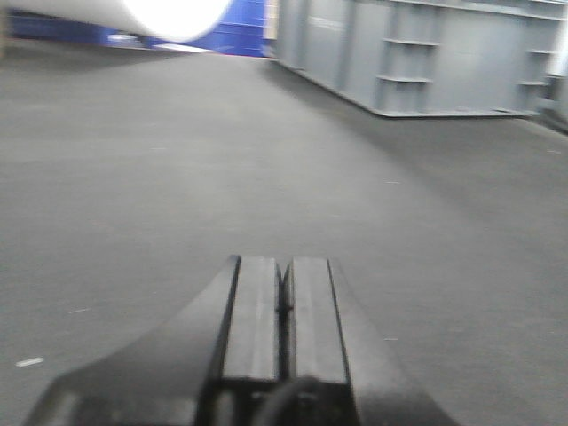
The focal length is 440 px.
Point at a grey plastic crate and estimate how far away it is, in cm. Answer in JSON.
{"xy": [405, 58], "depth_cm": 75.8}
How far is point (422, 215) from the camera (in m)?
0.467
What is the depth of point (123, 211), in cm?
40.4
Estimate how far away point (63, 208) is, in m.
0.399
